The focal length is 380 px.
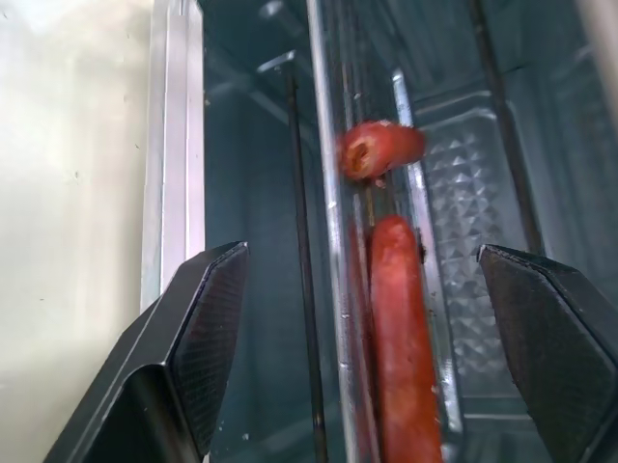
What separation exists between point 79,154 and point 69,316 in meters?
0.07

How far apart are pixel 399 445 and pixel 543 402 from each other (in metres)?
0.04

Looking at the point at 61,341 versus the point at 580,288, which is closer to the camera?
the point at 580,288

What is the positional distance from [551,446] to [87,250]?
0.17m

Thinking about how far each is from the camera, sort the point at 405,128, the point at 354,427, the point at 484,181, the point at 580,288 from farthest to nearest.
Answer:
the point at 484,181
the point at 405,128
the point at 354,427
the point at 580,288

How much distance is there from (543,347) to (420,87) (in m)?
0.23

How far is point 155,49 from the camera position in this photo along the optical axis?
0.508ft

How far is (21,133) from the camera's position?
0.15 meters

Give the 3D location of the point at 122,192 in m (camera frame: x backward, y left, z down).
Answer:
(-0.185, 0.089, -0.019)

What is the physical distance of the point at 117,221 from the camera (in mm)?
179

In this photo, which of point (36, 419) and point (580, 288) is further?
point (36, 419)

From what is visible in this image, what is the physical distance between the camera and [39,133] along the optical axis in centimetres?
15.7

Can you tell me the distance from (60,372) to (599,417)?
0.16m

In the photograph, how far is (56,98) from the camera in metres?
0.17

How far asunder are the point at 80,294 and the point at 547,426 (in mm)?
162

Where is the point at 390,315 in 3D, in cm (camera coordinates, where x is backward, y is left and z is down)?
(-10.8, -2.5, 2.4)

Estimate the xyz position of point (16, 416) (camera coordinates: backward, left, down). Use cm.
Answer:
(-12.7, 9.7, 6.3)

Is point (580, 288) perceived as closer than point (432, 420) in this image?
Yes

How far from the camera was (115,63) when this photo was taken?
0.20 m

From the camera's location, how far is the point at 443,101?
0.27m

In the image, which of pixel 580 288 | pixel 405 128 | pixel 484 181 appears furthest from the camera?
pixel 484 181

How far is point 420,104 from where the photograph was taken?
10.93 inches

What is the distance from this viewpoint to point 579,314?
0.06m
